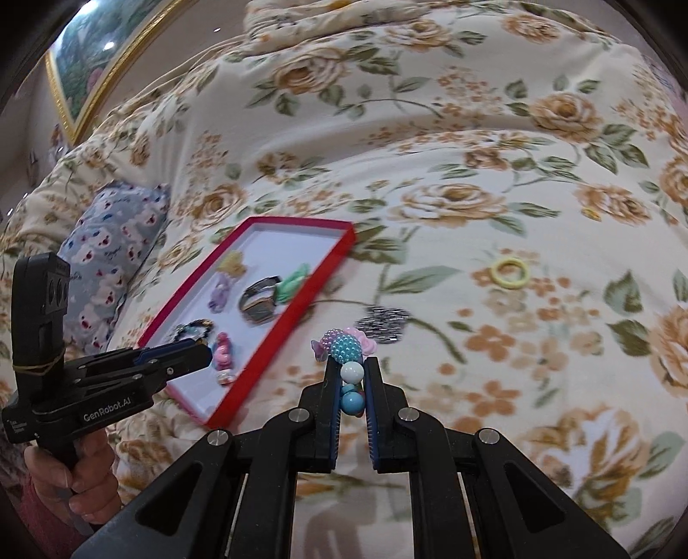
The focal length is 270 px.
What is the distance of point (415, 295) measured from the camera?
0.831 feet

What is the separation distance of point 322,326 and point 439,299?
11.8 cm

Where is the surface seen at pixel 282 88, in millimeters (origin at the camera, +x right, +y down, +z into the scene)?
(-151, -467, 452)

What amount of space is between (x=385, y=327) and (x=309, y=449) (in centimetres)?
18.1

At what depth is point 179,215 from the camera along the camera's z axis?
626 millimetres

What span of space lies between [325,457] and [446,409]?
0.129 m

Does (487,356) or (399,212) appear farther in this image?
(399,212)

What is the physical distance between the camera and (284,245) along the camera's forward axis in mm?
386

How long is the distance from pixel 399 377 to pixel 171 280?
52.1 cm

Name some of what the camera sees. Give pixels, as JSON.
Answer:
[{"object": "multicoloured beaded bracelet", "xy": [346, 351]}]

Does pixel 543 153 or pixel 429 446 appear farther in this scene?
pixel 543 153

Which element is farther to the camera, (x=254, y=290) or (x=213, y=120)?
(x=213, y=120)

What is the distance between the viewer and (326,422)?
7.5 cm

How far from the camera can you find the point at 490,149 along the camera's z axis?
0.388 m

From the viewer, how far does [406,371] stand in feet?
0.653

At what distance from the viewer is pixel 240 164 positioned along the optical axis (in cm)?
55.1

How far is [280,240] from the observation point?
0.399m

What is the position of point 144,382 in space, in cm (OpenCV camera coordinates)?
(-11.8, 5.0, 11.2)
